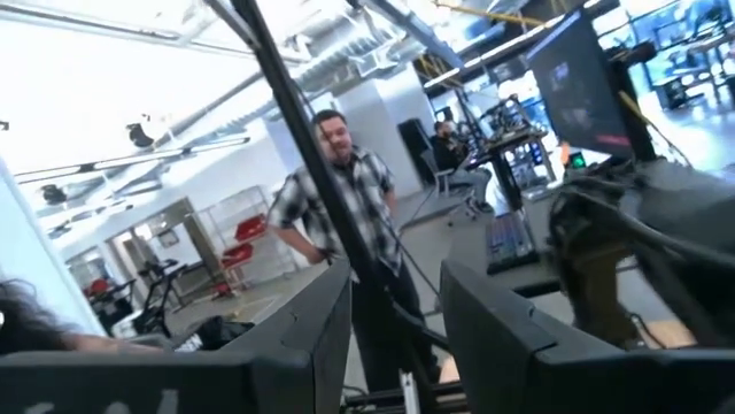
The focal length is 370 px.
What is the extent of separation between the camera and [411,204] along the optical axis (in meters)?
6.094

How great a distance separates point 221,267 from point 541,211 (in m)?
5.415

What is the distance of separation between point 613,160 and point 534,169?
9.701 feet

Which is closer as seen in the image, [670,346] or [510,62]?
[670,346]

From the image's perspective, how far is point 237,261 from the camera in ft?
19.117

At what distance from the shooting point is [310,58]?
4601mm

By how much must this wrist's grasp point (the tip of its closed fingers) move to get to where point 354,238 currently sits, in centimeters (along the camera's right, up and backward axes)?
(-2.8, -3.7, -60.5)

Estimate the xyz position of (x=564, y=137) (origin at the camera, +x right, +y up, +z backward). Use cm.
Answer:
(71.3, 25.7, -130.7)

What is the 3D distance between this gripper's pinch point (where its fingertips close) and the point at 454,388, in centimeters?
79.5

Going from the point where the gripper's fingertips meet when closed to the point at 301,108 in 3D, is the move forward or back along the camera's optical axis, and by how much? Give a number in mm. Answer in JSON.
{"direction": "forward", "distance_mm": 573}

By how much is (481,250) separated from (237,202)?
5062 mm

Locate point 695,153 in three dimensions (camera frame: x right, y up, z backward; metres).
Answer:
(3.430, 0.582, -3.786)

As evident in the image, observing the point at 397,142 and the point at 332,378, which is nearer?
the point at 332,378

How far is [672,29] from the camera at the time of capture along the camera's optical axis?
16.677ft

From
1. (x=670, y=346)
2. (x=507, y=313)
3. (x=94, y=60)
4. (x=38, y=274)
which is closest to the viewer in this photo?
(x=507, y=313)

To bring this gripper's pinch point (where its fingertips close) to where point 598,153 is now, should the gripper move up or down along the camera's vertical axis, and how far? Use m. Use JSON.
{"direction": "up", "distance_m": 0.179}

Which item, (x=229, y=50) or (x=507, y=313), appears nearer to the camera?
(x=507, y=313)

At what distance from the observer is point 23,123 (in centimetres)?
347.2

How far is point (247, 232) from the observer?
5.830m

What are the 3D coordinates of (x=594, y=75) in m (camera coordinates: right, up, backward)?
(0.550, 0.320, -0.874)

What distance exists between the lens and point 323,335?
63 millimetres

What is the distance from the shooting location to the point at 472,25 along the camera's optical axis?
5.283 m

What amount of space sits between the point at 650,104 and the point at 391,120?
4001mm

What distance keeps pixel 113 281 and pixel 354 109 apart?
416.9 cm

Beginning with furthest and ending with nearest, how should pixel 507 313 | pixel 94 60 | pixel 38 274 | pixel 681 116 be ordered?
1. pixel 681 116
2. pixel 94 60
3. pixel 38 274
4. pixel 507 313

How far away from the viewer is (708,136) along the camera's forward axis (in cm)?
407.7

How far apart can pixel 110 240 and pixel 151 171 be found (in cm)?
110.9
